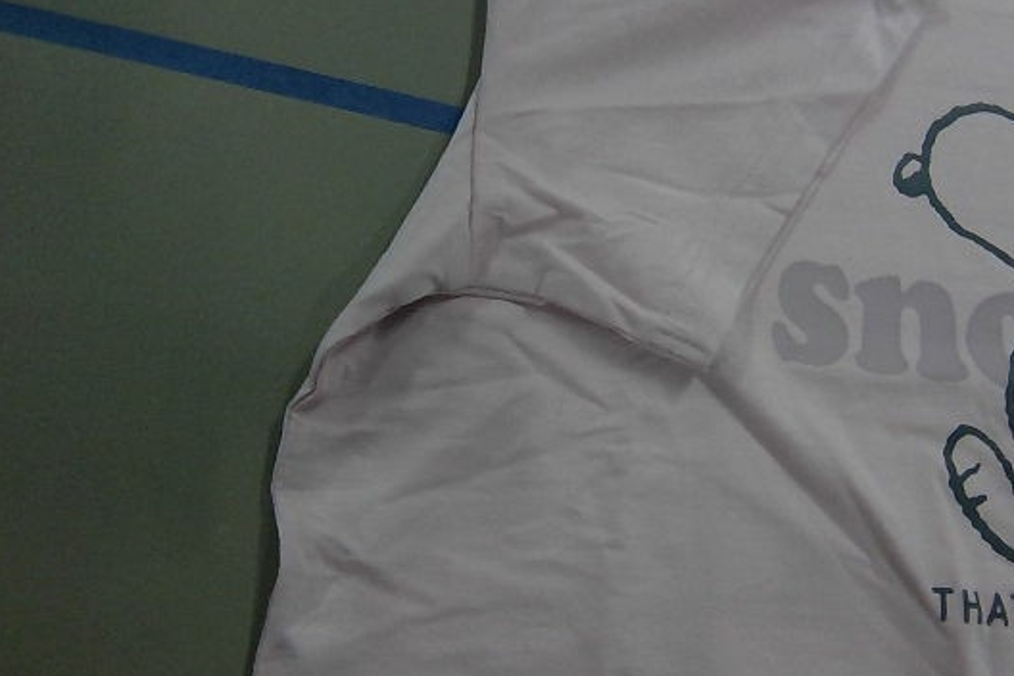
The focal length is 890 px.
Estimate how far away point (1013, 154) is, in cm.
32.1
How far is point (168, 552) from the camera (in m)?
0.248
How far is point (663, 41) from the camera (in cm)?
30.5
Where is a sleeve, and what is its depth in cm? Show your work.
Pixel: (696, 29)
Opposite edges: (479, 100), (854, 117)
Size in pixels = √((854 − 479)² + (117 − 100)²) = 375 px
Actual size ≈ 13.0 cm
Depth = focal length × actual size ÷ size in pixels = 890 × 13.0 ÷ 375 = 30.9 cm
